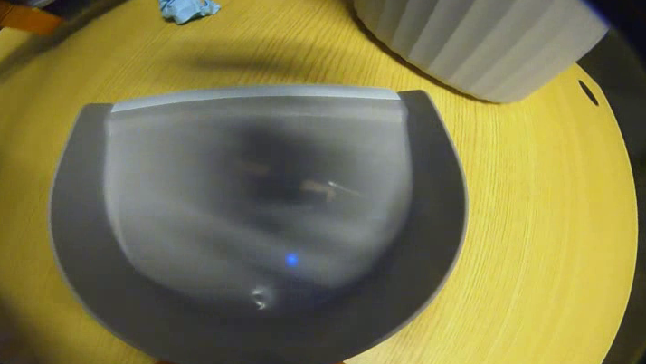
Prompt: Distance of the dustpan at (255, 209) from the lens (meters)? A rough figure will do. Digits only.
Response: 0.14

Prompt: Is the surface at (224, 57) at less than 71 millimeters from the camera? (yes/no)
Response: no

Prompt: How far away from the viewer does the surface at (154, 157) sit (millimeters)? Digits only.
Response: 140

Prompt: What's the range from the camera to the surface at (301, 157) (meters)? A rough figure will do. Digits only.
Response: 0.15

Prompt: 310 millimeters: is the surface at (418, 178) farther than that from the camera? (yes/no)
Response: no

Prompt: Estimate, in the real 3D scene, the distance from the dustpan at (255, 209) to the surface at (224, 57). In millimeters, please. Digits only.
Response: 121

